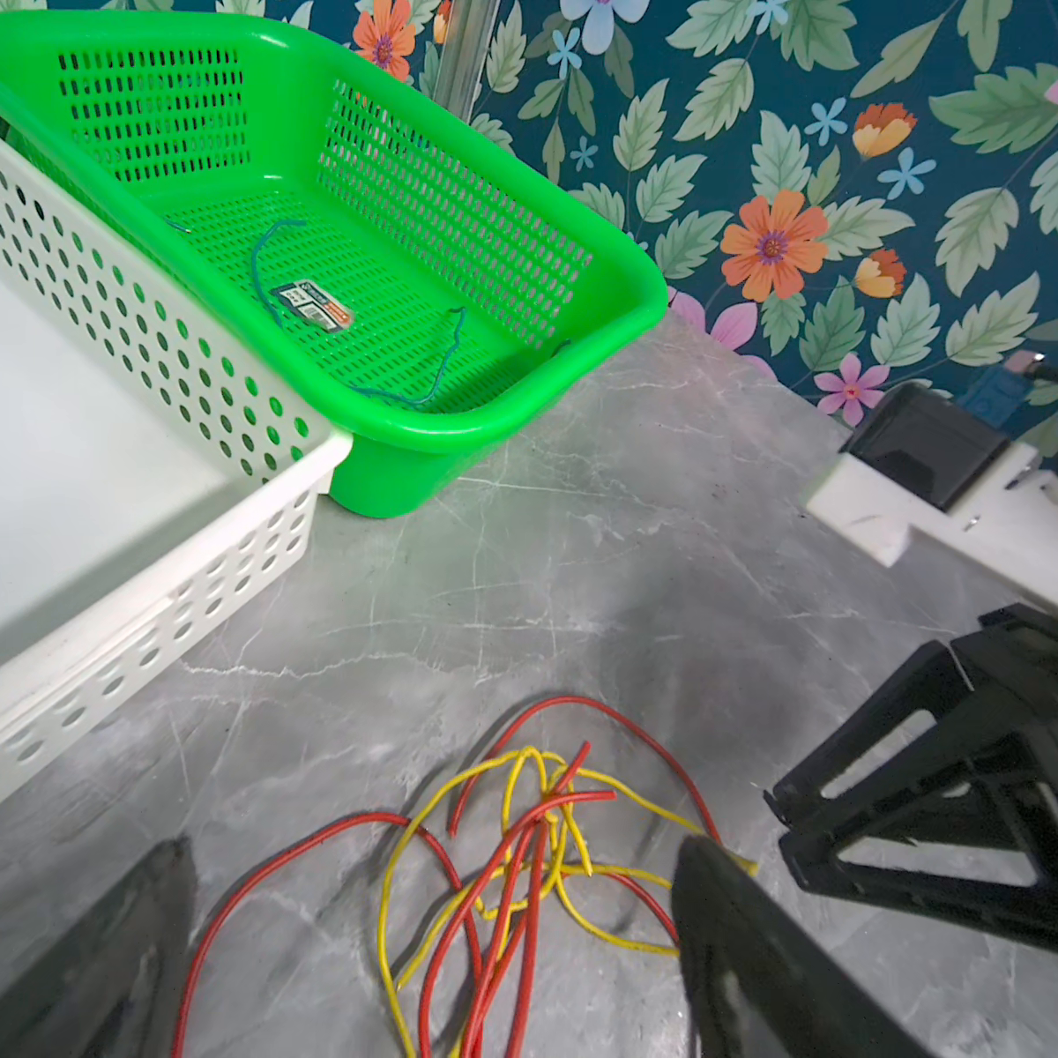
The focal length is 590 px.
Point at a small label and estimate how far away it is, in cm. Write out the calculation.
Position in the image: (307, 299)
Edges: (288, 284), (345, 329)
Size in the image = √((345 − 288)² + (329 − 284)²) = 73 px
True size ≈ 5.4 cm
Distance = focal length × true size / size in the image = 590 × 5.4 / 73 = 43.6 cm
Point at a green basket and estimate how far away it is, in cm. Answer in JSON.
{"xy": [212, 126], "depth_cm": 44.5}
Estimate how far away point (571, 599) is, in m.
0.327
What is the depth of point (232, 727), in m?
0.240
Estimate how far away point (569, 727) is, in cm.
28.0
